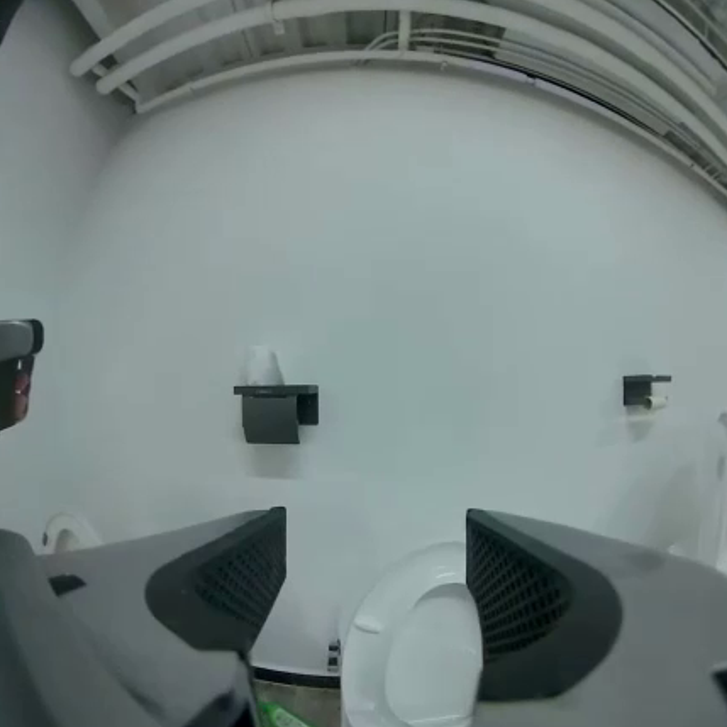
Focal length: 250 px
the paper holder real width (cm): 18.1
